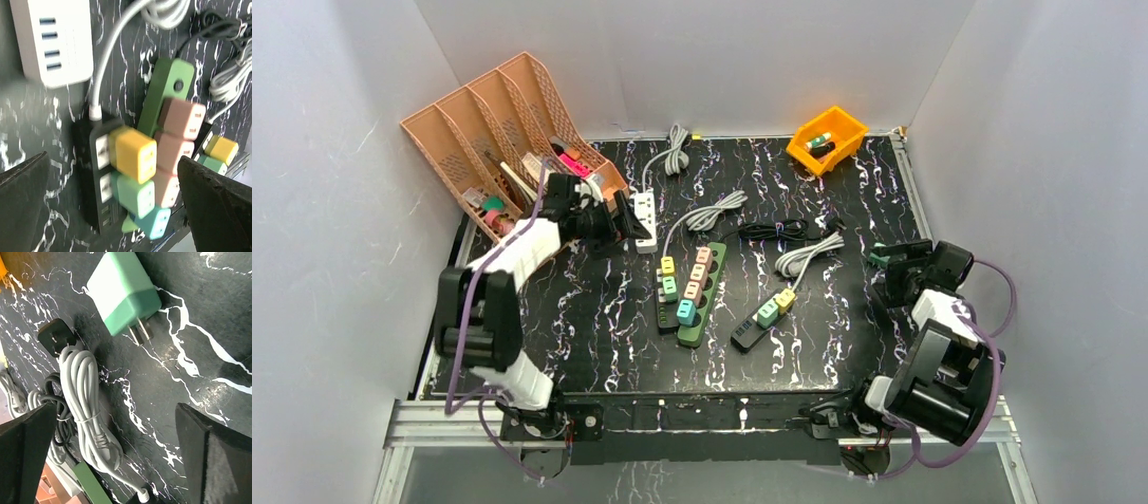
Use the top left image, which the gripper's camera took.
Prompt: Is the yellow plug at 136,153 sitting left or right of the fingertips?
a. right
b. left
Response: a

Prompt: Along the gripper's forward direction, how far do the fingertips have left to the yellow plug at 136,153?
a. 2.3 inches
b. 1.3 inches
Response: b

